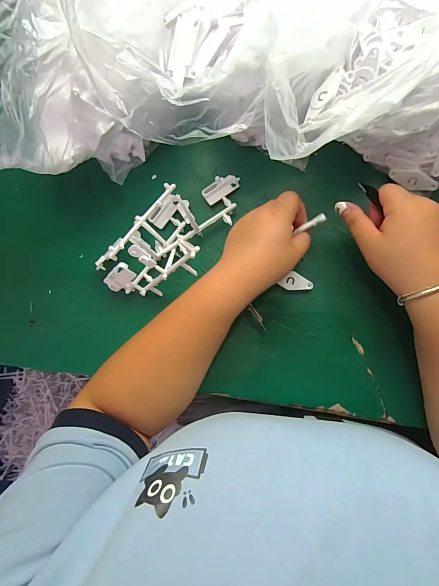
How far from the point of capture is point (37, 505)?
218 mm

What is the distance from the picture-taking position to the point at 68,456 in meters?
0.261

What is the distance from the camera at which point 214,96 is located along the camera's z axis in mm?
246

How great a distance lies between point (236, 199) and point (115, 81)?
0.190m

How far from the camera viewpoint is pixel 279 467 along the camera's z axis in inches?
8.31

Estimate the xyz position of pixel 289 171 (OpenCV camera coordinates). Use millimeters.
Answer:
(92, -159, 399)

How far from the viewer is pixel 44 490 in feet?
0.751

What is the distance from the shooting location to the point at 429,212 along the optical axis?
287 millimetres

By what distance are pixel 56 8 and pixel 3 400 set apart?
1.216m

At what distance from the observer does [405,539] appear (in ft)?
0.558

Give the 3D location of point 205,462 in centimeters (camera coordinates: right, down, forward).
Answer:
(-1.0, 12.2, 21.7)

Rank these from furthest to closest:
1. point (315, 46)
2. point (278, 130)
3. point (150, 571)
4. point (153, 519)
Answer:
point (315, 46) → point (278, 130) → point (153, 519) → point (150, 571)

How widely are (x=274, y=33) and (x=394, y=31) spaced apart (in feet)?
0.365

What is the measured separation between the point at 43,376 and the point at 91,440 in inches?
25.10

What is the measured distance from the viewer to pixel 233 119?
0.277m

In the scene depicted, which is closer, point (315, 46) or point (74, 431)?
point (315, 46)

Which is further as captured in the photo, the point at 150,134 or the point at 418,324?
the point at 418,324

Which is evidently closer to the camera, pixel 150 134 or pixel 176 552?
pixel 176 552

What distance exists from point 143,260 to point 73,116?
0.532 feet

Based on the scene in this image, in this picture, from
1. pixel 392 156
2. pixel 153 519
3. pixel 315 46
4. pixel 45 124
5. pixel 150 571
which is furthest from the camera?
pixel 392 156

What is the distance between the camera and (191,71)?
0.909 ft

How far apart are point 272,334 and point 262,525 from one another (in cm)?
22.0

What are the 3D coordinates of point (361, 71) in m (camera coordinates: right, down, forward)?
(0.133, -0.207, 0.286)
